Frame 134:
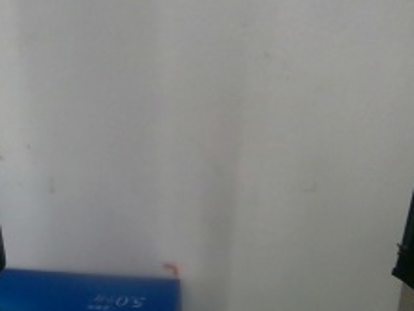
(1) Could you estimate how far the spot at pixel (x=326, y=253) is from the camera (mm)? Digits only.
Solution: 260
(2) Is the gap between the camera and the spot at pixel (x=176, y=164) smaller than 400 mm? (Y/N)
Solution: Y
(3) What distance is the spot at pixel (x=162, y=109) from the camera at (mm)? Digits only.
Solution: 237
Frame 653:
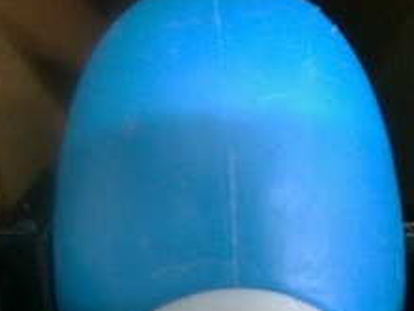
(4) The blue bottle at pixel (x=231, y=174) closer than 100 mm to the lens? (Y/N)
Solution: Y
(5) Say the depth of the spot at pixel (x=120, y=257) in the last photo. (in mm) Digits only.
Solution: 68
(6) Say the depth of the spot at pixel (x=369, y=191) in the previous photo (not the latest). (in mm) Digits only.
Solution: 248
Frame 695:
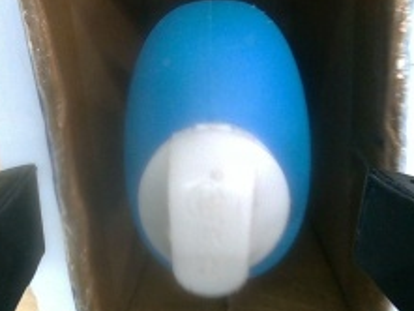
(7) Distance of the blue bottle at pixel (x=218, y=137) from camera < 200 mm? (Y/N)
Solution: Y
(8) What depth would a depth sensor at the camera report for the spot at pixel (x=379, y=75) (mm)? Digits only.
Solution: 116
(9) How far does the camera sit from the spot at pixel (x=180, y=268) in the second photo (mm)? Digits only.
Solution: 67
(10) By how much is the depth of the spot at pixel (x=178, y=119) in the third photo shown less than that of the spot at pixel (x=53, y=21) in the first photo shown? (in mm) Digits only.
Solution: 149
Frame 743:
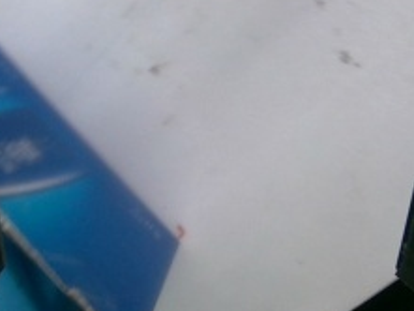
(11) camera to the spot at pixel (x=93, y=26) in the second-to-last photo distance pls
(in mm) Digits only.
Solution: 150
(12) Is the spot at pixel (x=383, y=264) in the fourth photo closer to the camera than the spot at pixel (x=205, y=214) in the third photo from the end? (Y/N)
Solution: N
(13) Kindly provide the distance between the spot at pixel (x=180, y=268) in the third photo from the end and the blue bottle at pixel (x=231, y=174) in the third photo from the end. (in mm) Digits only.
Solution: 18
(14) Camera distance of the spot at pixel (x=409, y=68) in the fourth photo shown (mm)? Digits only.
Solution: 320
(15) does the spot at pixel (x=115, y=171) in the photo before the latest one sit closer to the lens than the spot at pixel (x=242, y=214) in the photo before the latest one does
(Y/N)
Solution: N
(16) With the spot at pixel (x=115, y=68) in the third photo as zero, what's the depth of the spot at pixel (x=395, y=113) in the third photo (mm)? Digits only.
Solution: -62
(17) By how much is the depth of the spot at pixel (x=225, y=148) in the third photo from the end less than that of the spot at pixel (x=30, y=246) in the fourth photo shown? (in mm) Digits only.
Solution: 111
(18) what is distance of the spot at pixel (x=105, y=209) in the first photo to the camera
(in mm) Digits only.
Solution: 256
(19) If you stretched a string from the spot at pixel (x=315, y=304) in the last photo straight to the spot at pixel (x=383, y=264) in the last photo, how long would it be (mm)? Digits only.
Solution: 63
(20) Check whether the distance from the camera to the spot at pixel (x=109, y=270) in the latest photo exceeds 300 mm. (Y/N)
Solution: N
